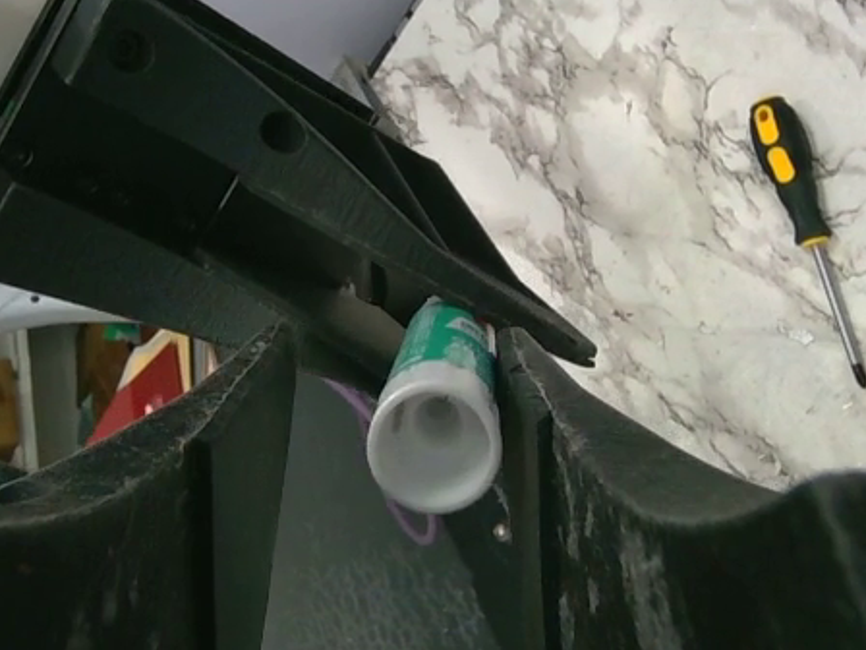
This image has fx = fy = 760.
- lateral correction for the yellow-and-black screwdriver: right
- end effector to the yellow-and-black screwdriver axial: 214 millimetres
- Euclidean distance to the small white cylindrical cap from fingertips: 25 millimetres
